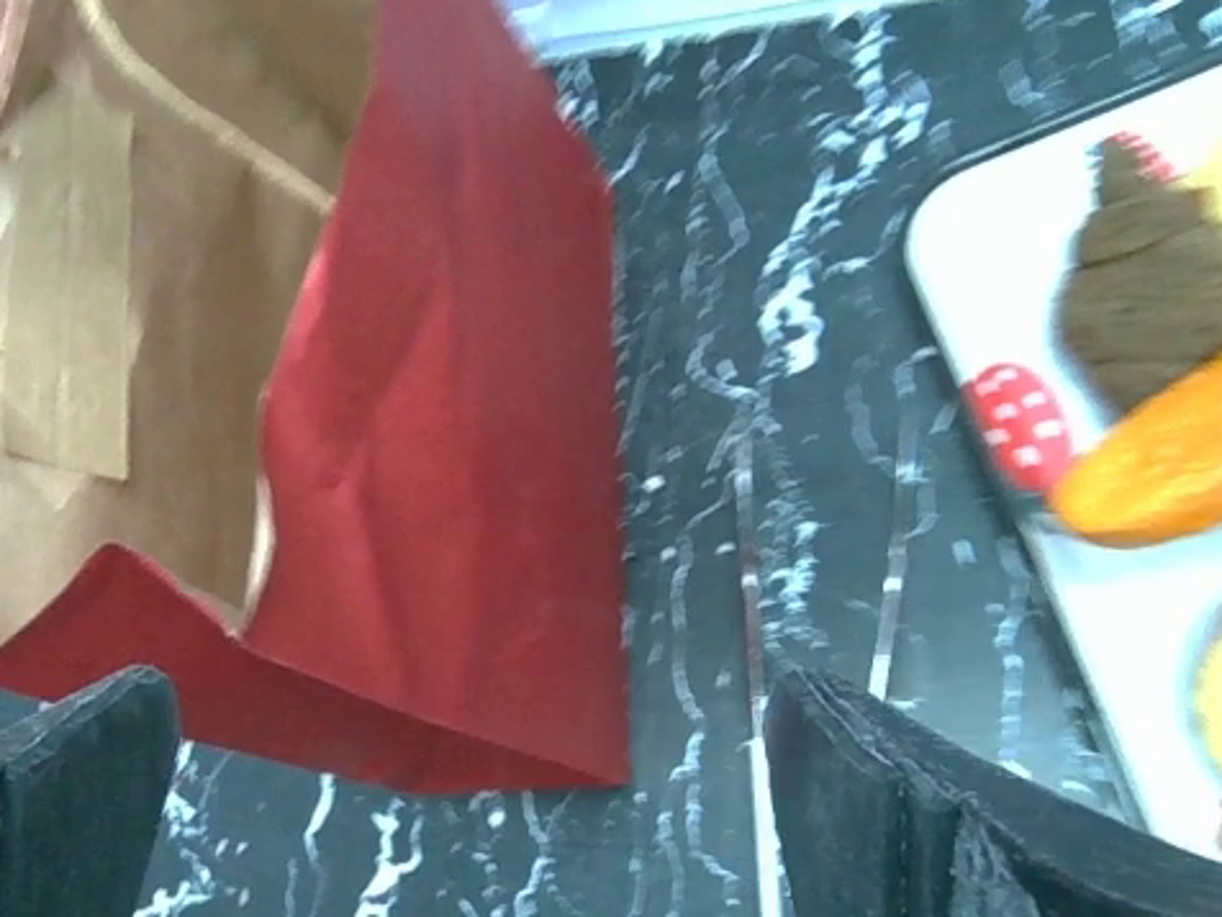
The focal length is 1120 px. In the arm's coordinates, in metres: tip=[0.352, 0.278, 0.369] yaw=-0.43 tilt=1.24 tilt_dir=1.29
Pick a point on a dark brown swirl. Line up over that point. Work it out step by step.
Dark brown swirl: pixel (1148, 270)
Where the gripper would land: (833, 863)
Error right in the image: about 0.146 m
Error up in the image: about 0.208 m
Image right, in the arm's axes = (cos(yaw), sin(yaw)) = (cos(-0.43), sin(-0.43)) = (0.909, -0.417)
Image up, in the arm's axes = (-sin(yaw), cos(yaw)) = (0.417, 0.909)
Move = error right * image right + error up * image up = 0.146 * (0.909, -0.417) + 0.208 * (0.417, 0.909) = (0.219, 0.128) m
New position = tip + move = (0.352, 0.278) + (0.219, 0.128) = (0.571, 0.406) m
Length of the move = sqrt(0.219^2 + 0.128^2) = 0.254 m
Lined up already (within 0.02 m)? 0.254 >= 0.02, so no
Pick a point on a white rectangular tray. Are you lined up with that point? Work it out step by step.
White rectangular tray: pixel (1112, 617)
Where the gripper would land: (833, 863)
Error right in the image: about 0.117 m
Error up in the image: about 0.088 m
Image right, in the arm's axes = (cos(yaw), sin(yaw)) = (cos(-0.43), sin(-0.43)) = (0.909, -0.417)
Image up, in the arm's axes = (-sin(yaw), cos(yaw)) = (0.417, 0.909)
Move = error right * image right + error up * image up = 0.117 * (0.909, -0.417) + 0.088 * (0.417, 0.909) = (0.143, 0.031) m
New position = tip + move = (0.352, 0.278) + (0.143, 0.031) = (0.495, 0.309) m
Length of the move = sqrt(0.143^2 + 0.031^2) = 0.146 m
Lined up (within 0.02 m)? 0.146 >= 0.02, so no
